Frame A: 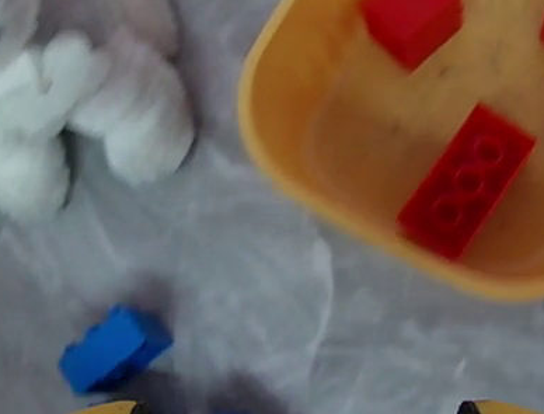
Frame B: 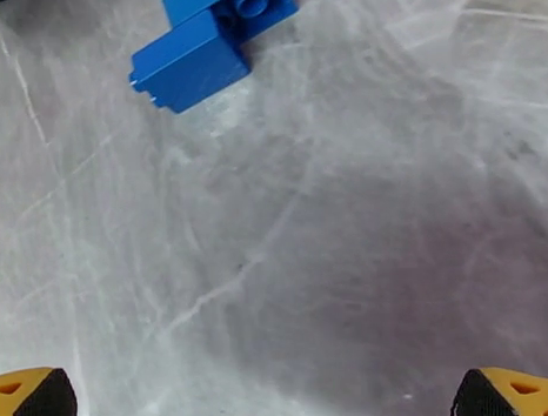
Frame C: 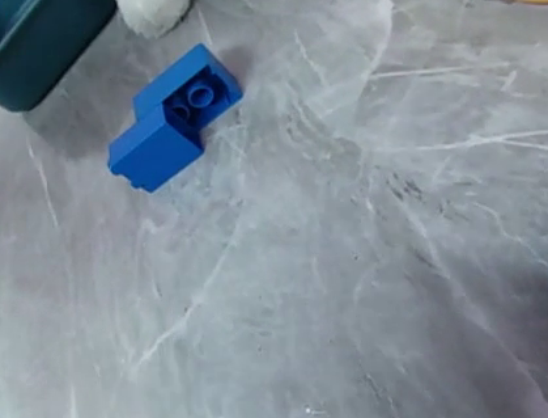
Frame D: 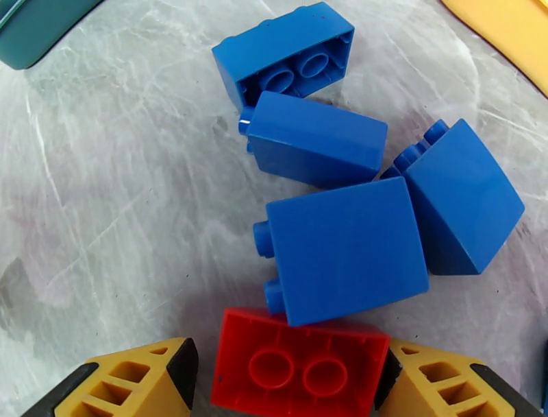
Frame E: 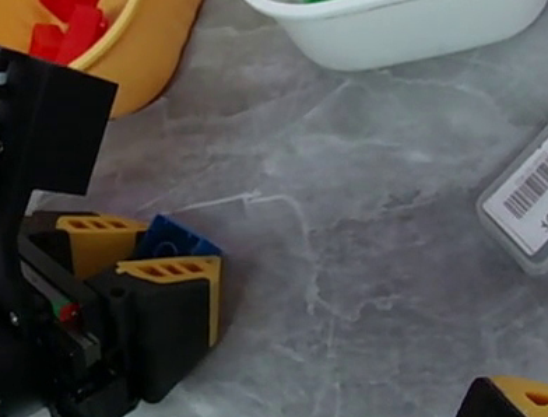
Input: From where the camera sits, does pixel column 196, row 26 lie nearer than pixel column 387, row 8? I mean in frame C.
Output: No
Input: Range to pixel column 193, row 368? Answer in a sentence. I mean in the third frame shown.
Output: Its depth is about 22.8 cm.
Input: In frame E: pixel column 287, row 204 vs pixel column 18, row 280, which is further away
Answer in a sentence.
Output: The farther one is pixel column 287, row 204.
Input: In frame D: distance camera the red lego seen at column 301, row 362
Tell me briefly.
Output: Depth: 6.9 cm.
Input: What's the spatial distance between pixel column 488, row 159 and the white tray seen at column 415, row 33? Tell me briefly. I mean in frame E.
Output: 6.4 cm
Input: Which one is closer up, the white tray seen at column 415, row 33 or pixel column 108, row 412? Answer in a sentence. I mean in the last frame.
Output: Pixel column 108, row 412 sits closer.
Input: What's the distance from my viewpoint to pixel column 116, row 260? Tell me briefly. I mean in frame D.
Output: Approximately 10.3 cm.
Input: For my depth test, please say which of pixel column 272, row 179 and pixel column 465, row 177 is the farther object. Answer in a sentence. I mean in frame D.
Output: Pixel column 272, row 179 is further.
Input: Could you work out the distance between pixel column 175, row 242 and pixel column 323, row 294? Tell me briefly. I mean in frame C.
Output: Somewhere around 8.7 cm.
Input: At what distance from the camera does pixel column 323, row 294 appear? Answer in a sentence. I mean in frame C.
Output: Pixel column 323, row 294 sits about 20.9 cm away.
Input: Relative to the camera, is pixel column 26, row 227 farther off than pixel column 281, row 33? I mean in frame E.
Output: No
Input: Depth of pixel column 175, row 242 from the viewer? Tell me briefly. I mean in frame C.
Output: Close to 26.4 cm.
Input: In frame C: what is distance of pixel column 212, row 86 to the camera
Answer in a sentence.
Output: Pixel column 212, row 86 sits about 27.4 cm away.
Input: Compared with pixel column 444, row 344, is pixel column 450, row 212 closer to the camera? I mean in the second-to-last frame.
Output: Yes
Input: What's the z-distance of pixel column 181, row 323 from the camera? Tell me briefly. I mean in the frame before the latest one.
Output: 9.8 cm.
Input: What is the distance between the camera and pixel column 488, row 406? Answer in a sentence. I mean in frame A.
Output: It's 8.8 cm away.
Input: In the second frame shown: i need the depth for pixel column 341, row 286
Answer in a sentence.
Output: Pixel column 341, row 286 sits about 16.9 cm away.
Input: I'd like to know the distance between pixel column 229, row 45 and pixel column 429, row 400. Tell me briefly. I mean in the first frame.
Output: roughly 20.9 cm
